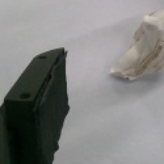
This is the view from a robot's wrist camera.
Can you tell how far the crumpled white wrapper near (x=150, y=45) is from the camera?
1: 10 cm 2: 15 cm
2
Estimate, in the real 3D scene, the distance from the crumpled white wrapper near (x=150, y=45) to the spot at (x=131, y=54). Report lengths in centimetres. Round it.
2 cm.
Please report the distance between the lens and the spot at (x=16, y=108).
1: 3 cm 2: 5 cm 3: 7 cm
3
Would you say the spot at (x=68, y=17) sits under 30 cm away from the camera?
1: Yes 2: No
1
